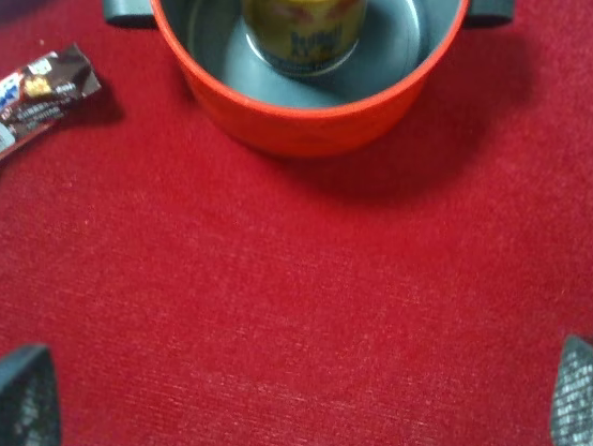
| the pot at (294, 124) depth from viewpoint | 28.8 cm |
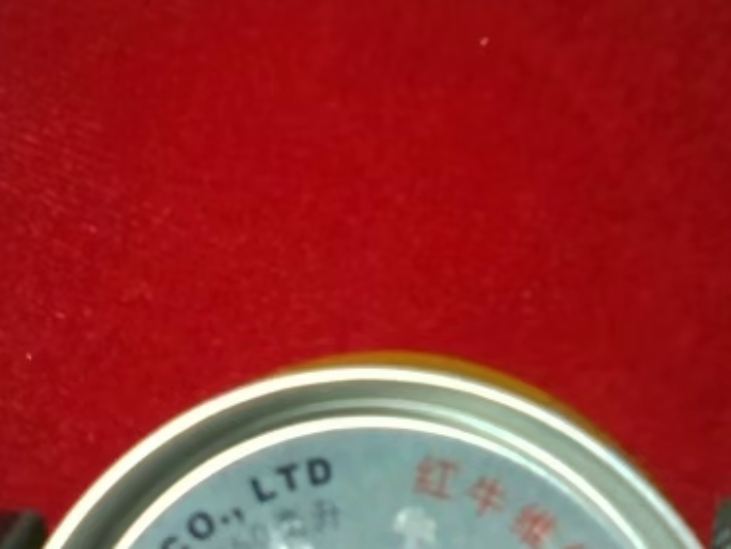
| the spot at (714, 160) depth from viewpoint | 23.4 cm |
